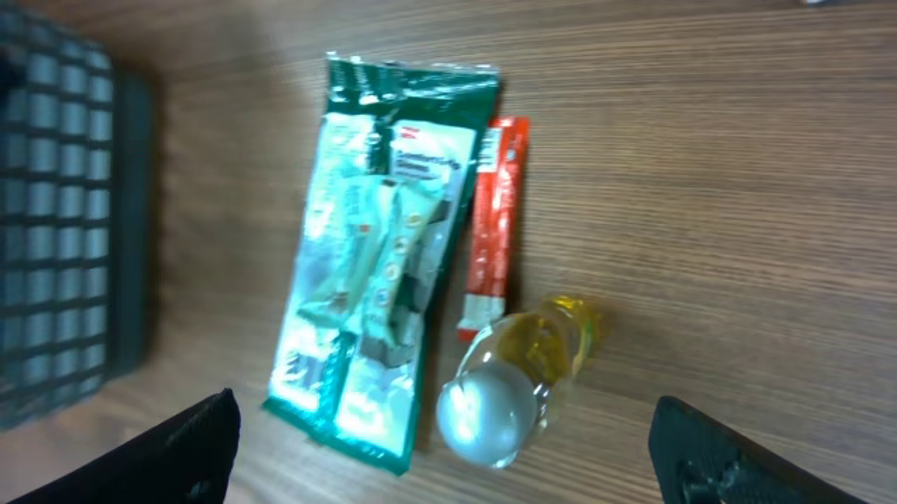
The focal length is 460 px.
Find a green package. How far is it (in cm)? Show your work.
Position in the image: (409, 112)
Edges: (327, 444), (414, 68)
Size in pixels = sqrt((414 - 327)^2 + (444 - 68)^2) = 386 px
Real size: about 29.6 cm
Distance from the camera = focal length * real size / size in pixels = 460 * 29.6 / 386 = 35.3 cm
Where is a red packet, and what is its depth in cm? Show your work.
Position in the image: (502, 153)
Edges: (472, 226), (511, 231)
Size in pixels = sqrt((511 - 472)^2 + (231 - 226)^2) = 39 px
Real size: about 2.7 cm
Distance from the camera = focal length * real size / size in pixels = 460 * 2.7 / 39 = 31.8 cm
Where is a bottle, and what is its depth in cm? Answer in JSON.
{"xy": [502, 396], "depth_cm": 15.0}
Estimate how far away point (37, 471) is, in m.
0.552
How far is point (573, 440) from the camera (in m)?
0.296
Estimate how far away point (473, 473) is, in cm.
32.4
